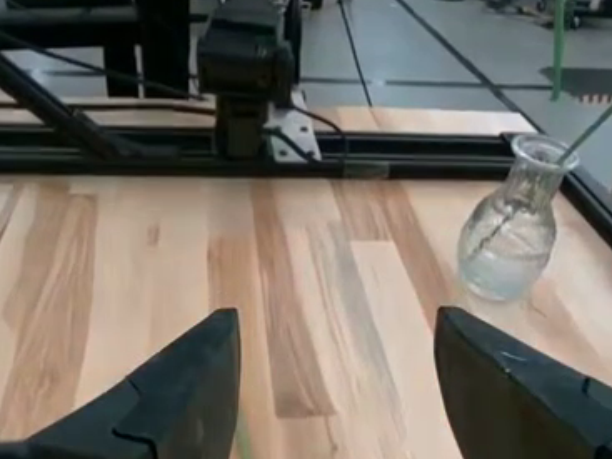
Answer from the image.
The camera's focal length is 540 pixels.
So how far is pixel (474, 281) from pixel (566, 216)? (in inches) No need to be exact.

8 in

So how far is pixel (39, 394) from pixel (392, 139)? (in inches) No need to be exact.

18 in

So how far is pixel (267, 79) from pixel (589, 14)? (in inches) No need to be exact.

201 in

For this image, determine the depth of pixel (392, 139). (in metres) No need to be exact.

0.65 m

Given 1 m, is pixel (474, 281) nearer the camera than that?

yes

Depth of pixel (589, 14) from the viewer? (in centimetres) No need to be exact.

466 cm

